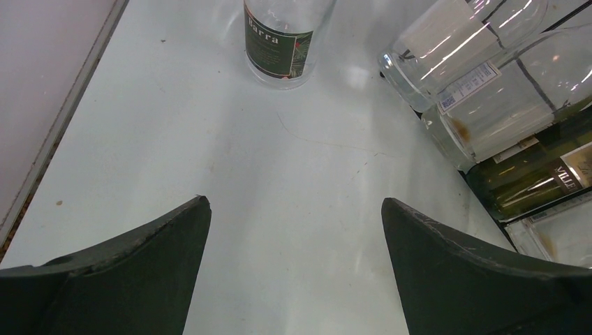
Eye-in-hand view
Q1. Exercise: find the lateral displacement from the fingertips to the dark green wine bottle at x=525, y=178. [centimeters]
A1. The left/right gap between the gripper fingers and the dark green wine bottle at x=525, y=178 measures 24.7 centimeters to the right.

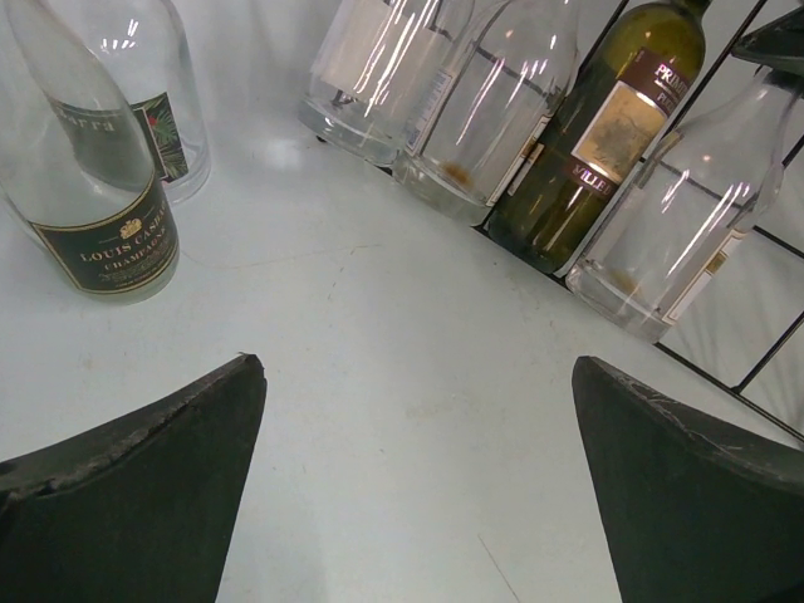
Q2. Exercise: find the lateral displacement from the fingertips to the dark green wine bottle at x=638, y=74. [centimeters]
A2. The left/right gap between the gripper fingers and the dark green wine bottle at x=638, y=74 measures 15.4 centimeters to the right.

